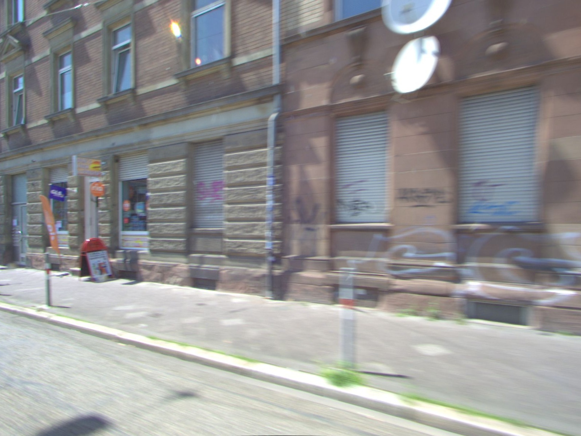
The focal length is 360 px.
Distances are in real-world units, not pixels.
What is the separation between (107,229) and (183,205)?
3.07 metres

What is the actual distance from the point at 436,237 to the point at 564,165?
1860 mm

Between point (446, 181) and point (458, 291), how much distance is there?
1631 millimetres

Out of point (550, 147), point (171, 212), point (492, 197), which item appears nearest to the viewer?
point (550, 147)

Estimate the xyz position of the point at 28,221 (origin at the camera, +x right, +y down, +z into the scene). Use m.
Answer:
(-9.16, 0.12, 12.21)

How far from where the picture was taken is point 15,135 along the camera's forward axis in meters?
12.9

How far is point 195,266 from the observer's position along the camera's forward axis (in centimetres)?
812

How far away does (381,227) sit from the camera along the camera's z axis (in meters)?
6.14

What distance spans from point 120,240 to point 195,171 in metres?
3.44

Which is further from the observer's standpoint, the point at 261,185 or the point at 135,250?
the point at 135,250

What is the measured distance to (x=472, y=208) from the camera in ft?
18.7

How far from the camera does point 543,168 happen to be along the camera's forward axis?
5.10 meters

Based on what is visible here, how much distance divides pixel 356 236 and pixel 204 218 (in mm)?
3813

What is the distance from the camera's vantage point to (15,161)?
42.3 ft

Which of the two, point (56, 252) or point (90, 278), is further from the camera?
point (56, 252)

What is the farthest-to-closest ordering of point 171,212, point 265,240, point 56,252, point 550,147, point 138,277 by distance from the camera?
point 56,252, point 138,277, point 171,212, point 265,240, point 550,147

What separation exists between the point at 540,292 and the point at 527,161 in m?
1.81

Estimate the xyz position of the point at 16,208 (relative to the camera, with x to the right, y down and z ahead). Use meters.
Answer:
(-10.47, -0.37, 13.30)

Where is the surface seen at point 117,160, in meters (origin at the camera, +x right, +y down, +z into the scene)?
(-4.86, -1.56, 9.92)

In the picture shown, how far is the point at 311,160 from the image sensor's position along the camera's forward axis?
6.79 meters

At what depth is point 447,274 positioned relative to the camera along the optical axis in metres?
5.54

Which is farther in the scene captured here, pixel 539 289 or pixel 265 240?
pixel 265 240

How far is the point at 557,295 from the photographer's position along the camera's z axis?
15.8 feet
